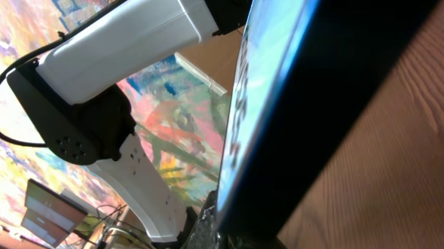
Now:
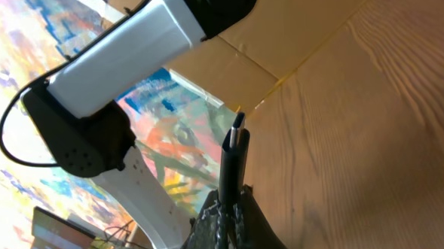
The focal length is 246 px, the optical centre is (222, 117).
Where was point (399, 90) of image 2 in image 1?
[412, 94]
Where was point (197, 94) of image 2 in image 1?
[201, 80]
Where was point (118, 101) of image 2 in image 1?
[119, 82]
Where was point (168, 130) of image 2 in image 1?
[168, 114]
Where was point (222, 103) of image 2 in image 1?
[225, 91]
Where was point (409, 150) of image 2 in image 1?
[418, 155]
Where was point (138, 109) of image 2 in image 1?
[139, 90]
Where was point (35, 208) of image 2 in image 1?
[29, 180]
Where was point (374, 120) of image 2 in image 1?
[383, 122]
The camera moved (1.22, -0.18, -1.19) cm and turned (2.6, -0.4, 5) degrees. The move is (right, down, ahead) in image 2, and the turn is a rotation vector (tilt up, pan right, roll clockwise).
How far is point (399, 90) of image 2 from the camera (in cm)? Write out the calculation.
Same point in image 1: (412, 94)
Lens distortion: small
Without the rotation = (412, 94) rotated by (-2.6, 0.4, -5) degrees = (412, 89)
Disparity in x = 412 - 399 = 13 px
Pixels from centre = 412 - 222 = 190 px
Depth = (focal length · move right - pixels from centre · move ahead) / disparity = (246 · 1.22 - 190 · (-1.19)) / 13 = (300.12 - (-226.1)) / 13 = 526.22 / 13 = 40.5 cm
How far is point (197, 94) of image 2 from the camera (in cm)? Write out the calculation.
Same point in image 1: (201, 80)
Lens distortion: small
Without the rotation = (201, 80) rotated by (-2.6, 0.4, -5) degrees = (200, 93)
Disparity in x = 200 - 197 = 3 px, too small to triangulate
Depth by eye ≈ 91.6 cm
